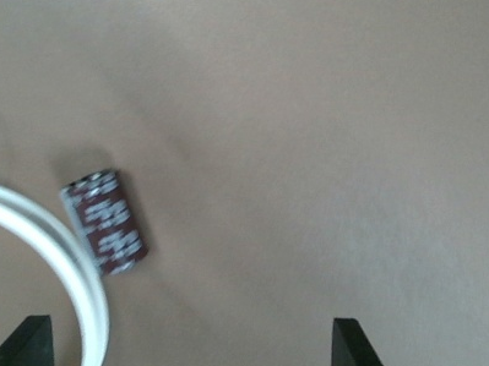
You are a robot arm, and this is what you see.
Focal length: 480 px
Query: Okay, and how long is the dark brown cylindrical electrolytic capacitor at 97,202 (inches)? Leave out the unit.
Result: 1.9
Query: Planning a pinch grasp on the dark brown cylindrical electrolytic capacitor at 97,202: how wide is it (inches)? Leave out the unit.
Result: 1.1
